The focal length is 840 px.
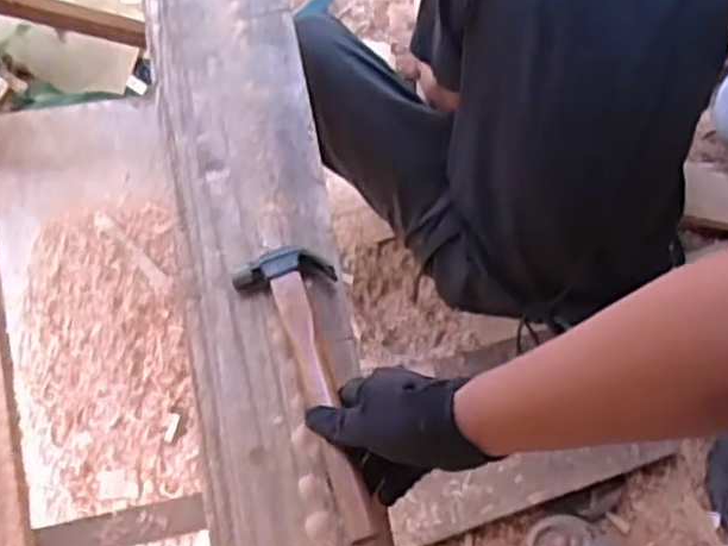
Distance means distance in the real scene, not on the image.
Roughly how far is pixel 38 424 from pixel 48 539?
2.576ft

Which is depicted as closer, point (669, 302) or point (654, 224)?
point (669, 302)

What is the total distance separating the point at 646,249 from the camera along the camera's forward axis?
1125 millimetres

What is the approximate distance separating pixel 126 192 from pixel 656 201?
0.95m

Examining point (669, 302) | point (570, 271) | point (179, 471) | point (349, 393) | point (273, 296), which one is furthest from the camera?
point (179, 471)

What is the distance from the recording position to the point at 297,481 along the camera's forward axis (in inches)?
29.21

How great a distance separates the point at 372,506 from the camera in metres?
0.67

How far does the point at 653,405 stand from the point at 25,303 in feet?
4.42

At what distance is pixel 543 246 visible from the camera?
3.669ft

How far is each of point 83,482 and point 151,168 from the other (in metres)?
0.56

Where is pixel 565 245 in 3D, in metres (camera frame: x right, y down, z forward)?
(0.272, -0.037, 1.116)

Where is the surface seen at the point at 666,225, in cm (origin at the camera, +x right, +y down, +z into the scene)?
(40.9, -6.4, 110.8)

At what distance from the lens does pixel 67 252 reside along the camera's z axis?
1.55m

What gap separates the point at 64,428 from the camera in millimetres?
1498

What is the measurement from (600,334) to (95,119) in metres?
1.27

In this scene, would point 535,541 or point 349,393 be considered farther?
point 535,541

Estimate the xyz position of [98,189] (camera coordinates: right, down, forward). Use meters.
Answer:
(-0.485, -0.153, 1.571)

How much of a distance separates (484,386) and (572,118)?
533 millimetres

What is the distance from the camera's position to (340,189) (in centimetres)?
151.0

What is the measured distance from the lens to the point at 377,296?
1489 mm

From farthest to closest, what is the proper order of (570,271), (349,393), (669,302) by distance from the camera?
(570,271) → (349,393) → (669,302)

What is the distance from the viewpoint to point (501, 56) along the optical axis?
985mm

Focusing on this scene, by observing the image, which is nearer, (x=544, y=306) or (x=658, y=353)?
(x=658, y=353)
